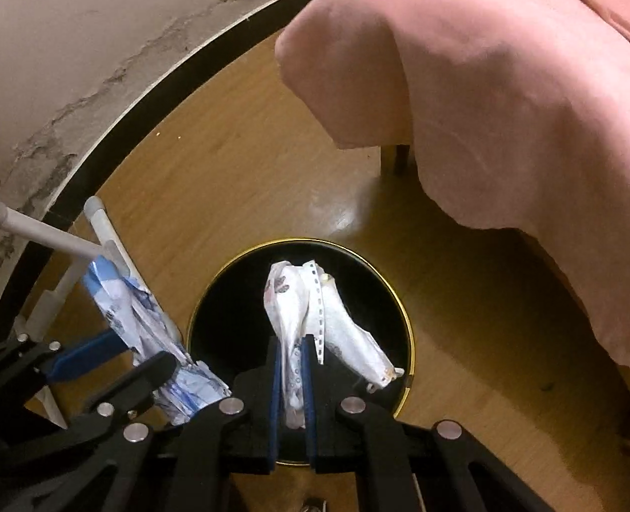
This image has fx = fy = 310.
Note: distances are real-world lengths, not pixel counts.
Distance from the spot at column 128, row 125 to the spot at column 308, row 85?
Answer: The distance is about 64.4 cm.
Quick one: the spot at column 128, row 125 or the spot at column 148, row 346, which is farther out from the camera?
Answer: Probably the spot at column 128, row 125.
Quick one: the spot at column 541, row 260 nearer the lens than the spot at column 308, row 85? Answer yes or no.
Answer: No
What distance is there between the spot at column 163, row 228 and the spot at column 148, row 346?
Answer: It's about 59.0 cm.
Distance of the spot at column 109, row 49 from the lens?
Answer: About 47.5 cm.
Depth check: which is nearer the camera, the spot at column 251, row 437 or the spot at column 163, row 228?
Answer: The spot at column 251, row 437 is the nearer one.
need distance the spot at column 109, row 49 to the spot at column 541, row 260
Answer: About 106.2 cm.
